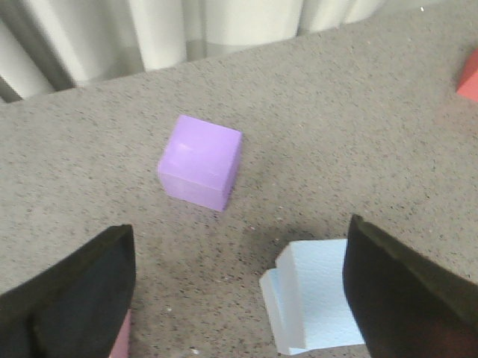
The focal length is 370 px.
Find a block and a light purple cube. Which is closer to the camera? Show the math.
Block: at (465, 89), depth ≈ 42.1 cm
Light purple cube: at (198, 164), depth ≈ 30.9 cm
Compare the depths: 30.9 < 42.1
Closer: light purple cube
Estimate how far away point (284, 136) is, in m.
0.40
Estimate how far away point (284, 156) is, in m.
0.39
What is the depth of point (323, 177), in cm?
37.8
